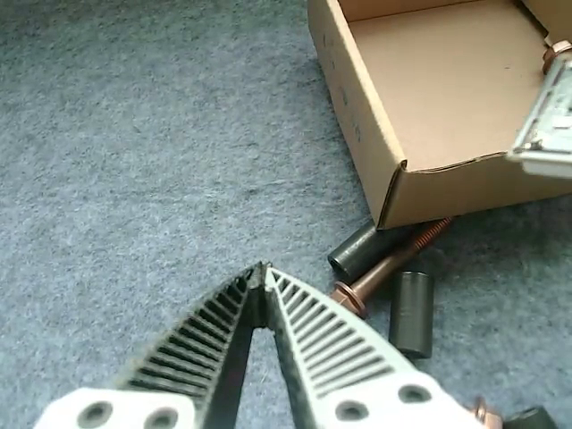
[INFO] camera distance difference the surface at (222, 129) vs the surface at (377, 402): 18.5 cm
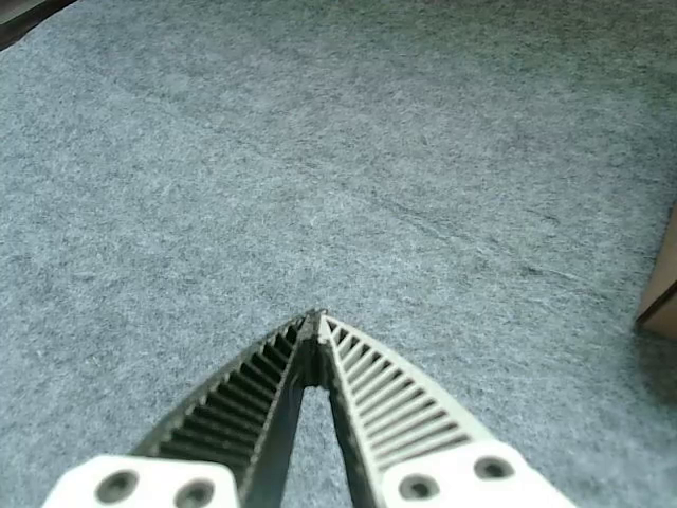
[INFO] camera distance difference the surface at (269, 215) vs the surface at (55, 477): 6.7 cm
